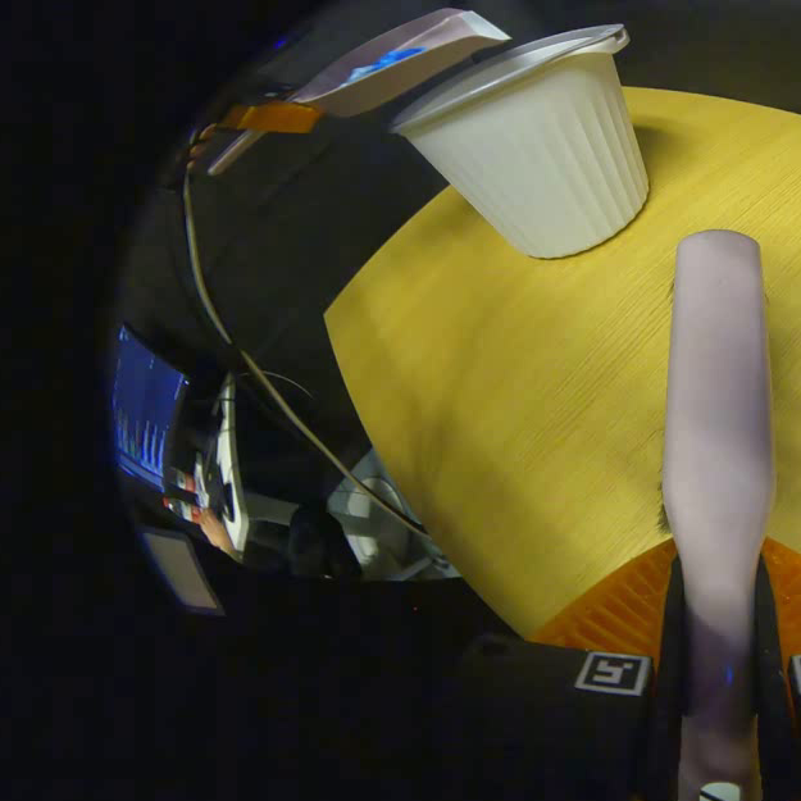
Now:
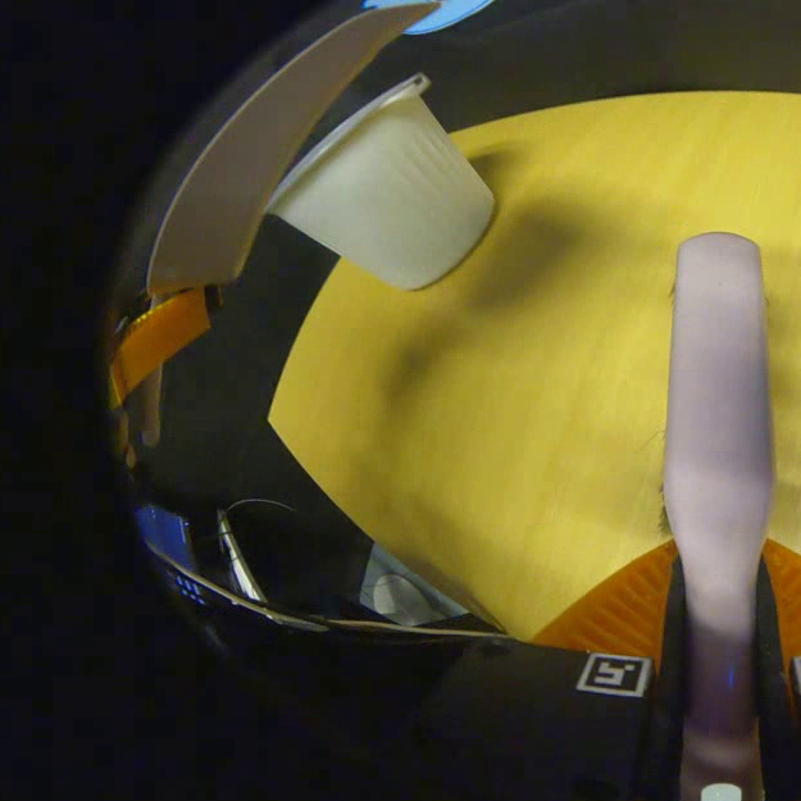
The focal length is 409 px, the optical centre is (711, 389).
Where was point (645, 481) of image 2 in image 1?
hidden
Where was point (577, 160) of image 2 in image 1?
[755, 175]
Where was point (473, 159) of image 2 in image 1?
[637, 129]
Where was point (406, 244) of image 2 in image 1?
[540, 211]
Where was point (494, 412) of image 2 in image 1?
[583, 439]
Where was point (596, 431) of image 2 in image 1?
hidden
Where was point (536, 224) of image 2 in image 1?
hidden
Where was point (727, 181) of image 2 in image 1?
out of view
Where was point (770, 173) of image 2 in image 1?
out of view
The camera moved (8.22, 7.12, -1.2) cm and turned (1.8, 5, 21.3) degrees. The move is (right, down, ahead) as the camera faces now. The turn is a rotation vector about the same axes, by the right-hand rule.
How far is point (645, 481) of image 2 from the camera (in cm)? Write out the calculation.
Same point in image 1: hidden, so can't triangulate
Depth ≈ 27.8 cm
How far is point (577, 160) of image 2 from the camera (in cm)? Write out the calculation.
Same point in image 1: (755, 175)
Lens distortion: too large to triangulate
Depth ≈ 41.4 cm
